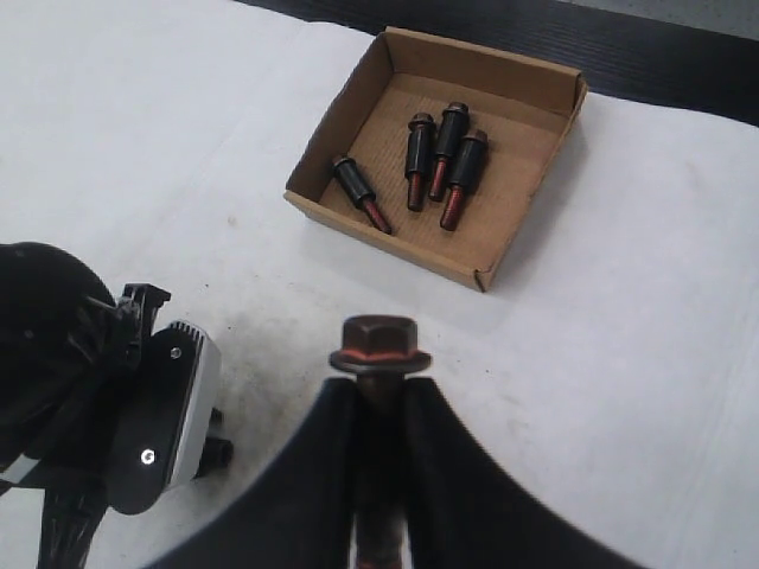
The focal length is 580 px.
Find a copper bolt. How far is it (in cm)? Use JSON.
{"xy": [380, 351], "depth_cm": 10.9}
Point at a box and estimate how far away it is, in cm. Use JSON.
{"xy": [386, 245], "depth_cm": 38.7}
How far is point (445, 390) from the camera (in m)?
0.366
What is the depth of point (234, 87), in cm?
51.8
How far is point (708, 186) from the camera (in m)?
0.368
